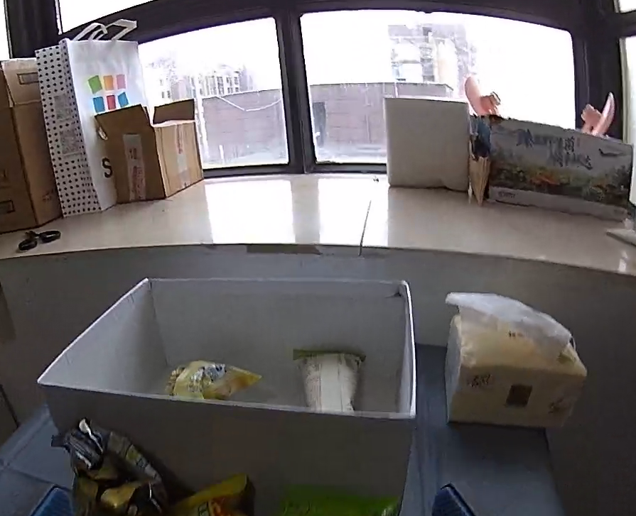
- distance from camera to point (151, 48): 101.3 cm
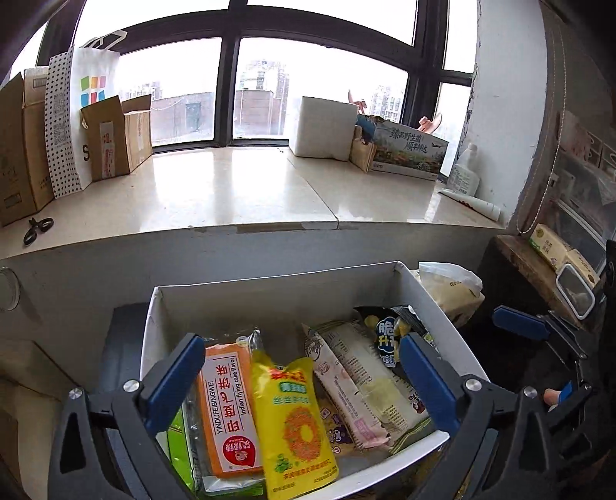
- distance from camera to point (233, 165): 49.8 cm
